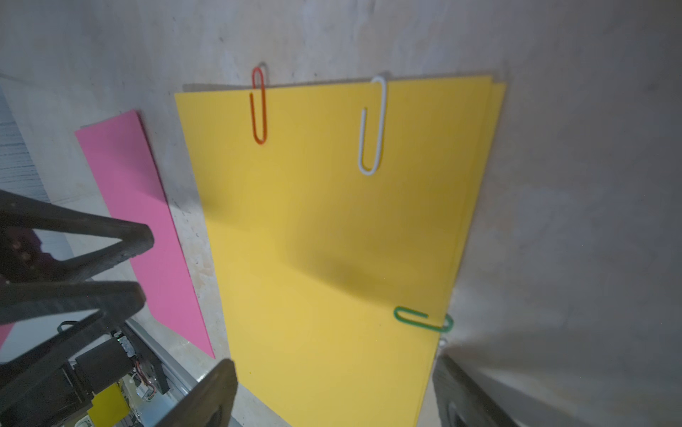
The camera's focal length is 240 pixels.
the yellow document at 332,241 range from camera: 0.10 metres
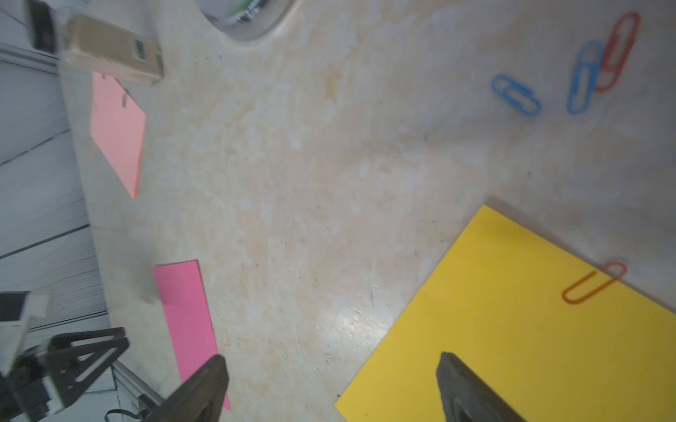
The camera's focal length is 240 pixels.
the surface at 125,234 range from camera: 0.46 metres
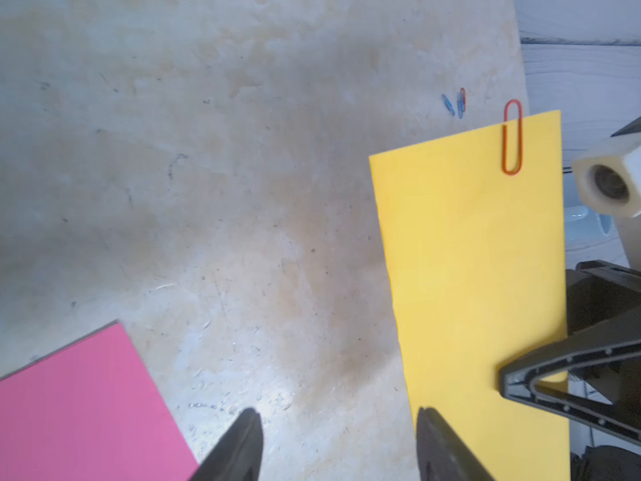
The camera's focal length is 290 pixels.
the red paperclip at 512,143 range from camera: 0.11 metres
